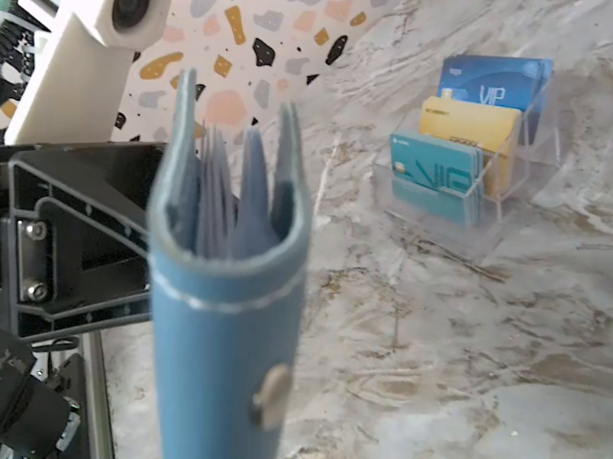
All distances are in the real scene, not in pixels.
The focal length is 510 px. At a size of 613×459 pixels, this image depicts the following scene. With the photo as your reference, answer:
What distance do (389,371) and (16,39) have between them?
0.296m

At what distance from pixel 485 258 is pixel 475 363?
0.260 ft

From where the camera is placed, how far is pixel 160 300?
47mm

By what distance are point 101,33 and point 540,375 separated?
0.288m

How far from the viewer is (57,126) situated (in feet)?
0.627

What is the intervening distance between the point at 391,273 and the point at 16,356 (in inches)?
13.43

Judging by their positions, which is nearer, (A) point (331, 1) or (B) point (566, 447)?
(B) point (566, 447)

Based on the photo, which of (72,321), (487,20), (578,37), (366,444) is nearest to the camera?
(72,321)

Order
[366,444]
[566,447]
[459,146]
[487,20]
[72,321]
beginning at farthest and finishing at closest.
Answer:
[487,20] → [459,146] → [366,444] → [566,447] → [72,321]

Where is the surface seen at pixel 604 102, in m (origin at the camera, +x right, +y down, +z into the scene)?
(0.218, -0.090, 0.433)

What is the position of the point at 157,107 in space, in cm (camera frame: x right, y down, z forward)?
(-22.1, -16.7, 72.4)

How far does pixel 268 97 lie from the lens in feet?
2.576

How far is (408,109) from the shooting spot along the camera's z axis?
1.853 ft

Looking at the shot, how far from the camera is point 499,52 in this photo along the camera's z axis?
546mm

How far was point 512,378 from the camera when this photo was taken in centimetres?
32.6

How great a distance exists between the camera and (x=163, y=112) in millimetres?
730

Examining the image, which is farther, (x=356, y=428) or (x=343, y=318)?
(x=343, y=318)

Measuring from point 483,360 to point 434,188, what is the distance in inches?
5.13

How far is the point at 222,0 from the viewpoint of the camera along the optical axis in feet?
2.318

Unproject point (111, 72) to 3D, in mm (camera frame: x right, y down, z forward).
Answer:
(-79, -60, 196)

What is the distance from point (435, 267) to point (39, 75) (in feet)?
1.021

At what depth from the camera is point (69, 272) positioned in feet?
0.563

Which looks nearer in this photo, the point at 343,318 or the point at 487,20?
the point at 343,318
